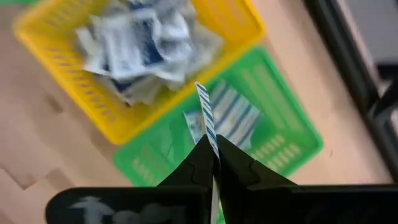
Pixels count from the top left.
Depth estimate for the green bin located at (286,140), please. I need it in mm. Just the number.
212

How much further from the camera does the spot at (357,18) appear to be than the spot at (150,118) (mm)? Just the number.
69

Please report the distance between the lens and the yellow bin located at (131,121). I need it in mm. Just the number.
182

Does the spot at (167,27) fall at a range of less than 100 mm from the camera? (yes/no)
no

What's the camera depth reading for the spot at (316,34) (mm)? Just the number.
223

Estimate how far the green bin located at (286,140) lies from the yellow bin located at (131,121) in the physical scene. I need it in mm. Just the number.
157

